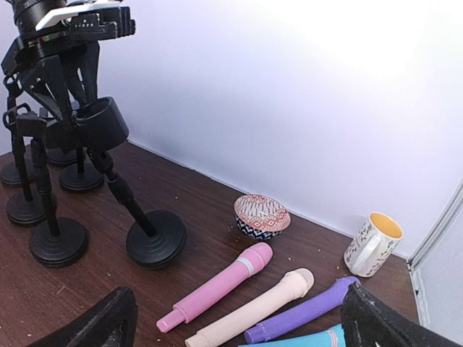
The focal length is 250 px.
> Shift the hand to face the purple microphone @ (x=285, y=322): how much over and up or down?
Right: 7.0 centimeters and down: 23.1 centimeters.
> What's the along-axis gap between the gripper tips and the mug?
24.2 centimeters.
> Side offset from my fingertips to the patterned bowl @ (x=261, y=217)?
Right: 5.5 centimeters.
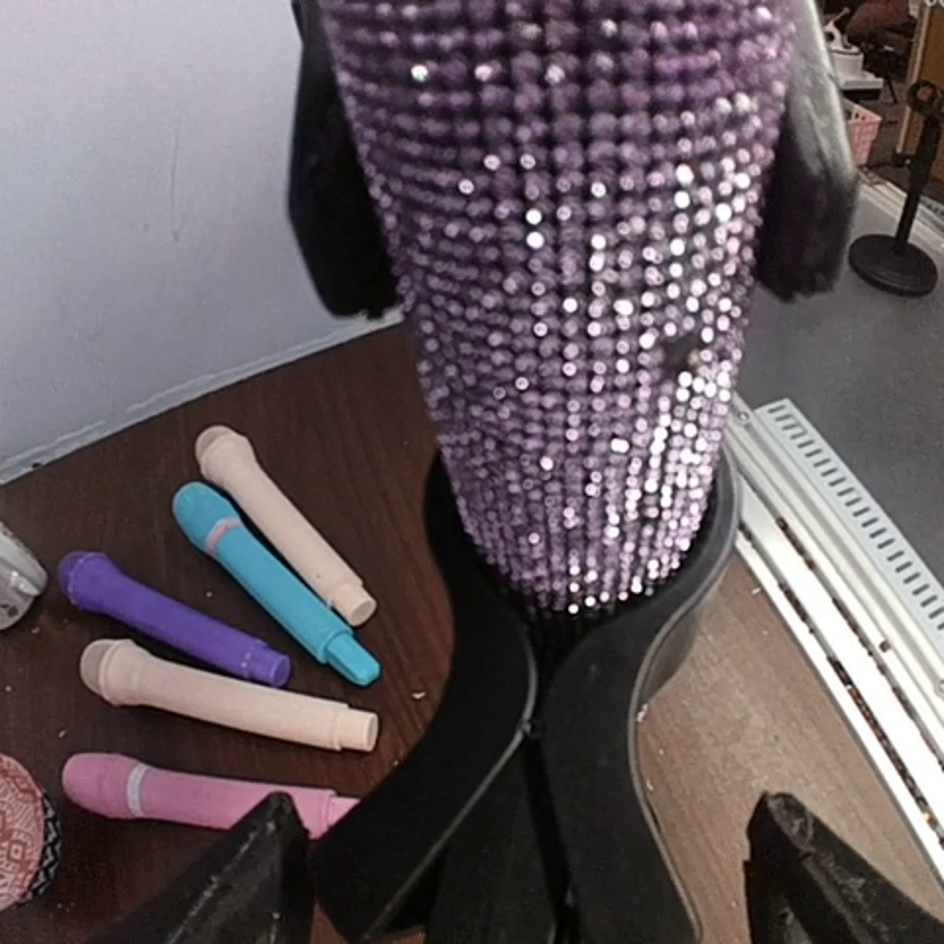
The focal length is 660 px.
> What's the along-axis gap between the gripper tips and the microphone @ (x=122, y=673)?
24.6 centimeters.
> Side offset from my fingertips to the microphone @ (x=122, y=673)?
Left: 28.7 centimeters.
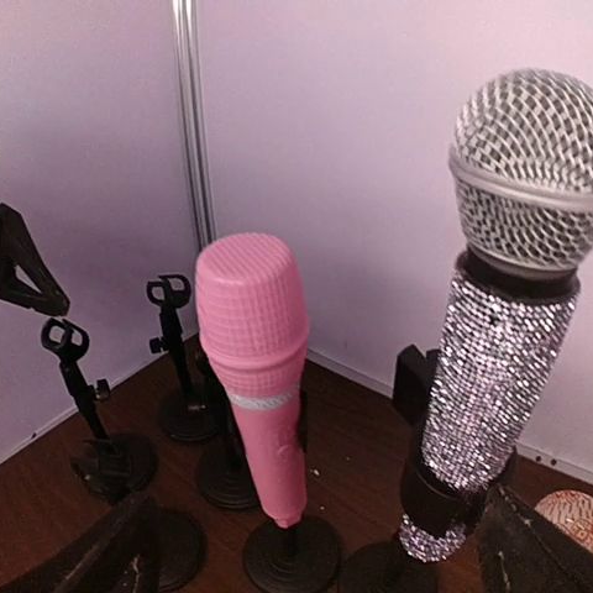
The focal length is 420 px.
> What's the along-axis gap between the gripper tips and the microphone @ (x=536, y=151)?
2.5 centimeters.
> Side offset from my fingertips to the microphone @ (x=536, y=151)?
Right: 4.8 centimeters.
